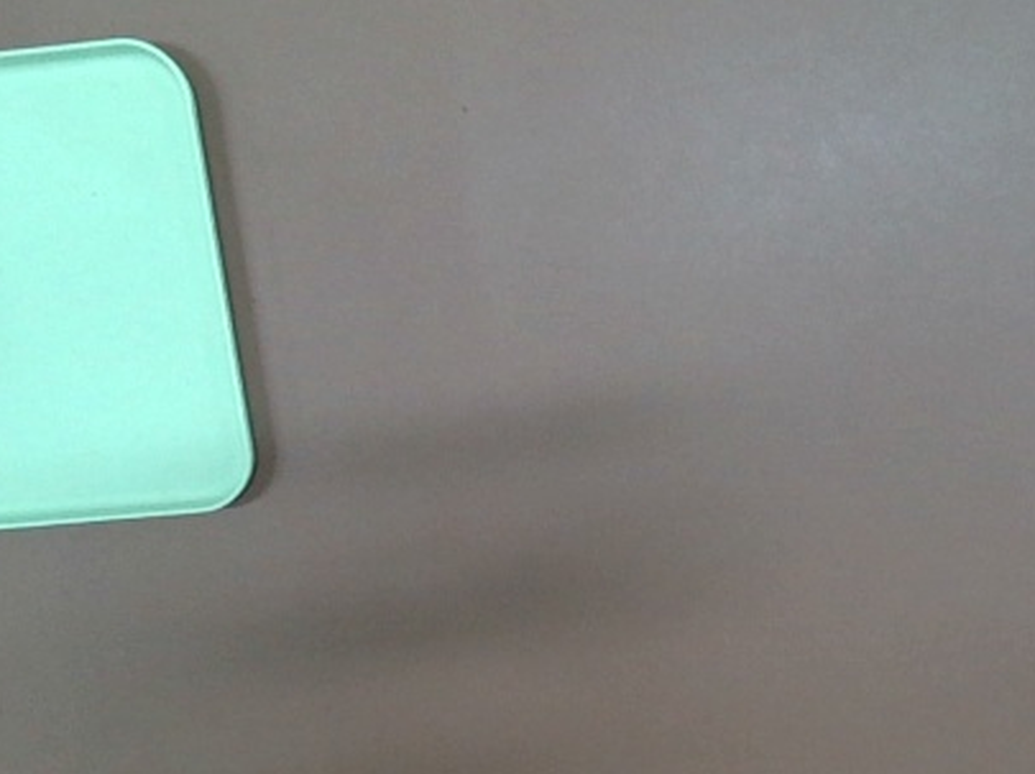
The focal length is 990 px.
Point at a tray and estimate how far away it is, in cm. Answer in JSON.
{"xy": [31, 353], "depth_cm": 57.4}
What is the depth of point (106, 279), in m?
0.565
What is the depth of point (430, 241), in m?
0.558
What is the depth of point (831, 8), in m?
0.526
